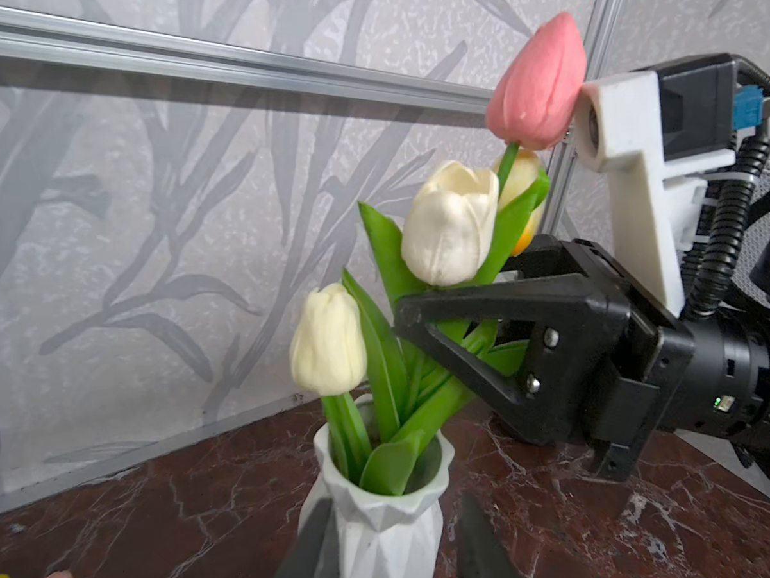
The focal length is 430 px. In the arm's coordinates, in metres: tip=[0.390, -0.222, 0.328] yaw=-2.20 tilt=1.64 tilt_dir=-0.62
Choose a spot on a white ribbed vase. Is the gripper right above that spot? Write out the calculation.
White ribbed vase: pixel (378, 552)
Spot straight below the gripper: below the image
Gap right in the image ≈ 0.009 m
Gap up in the image ≈ 0.074 m
Image right, in the arm's axes = (cos(yaw), sin(yaw)) = (cos(-2.20), sin(-2.20)) = (-0.589, -0.808)
Image up, in the arm's axes = (-sin(yaw), cos(yaw)) = (0.808, -0.589)
Move = gap right * image right + gap up * image up = 0.009 * (-0.589, -0.808) + 0.074 * (0.808, -0.589) = (0.054, -0.051) m
Goal = tip + move = (0.390, -0.222) + (0.054, -0.051) = (0.444, -0.273) m
Length of the move = sqrt(0.054^2 + (-0.051)^2) = 0.074 m
Lined up (within 0.02 m)? 0.074 >= 0.02, so no
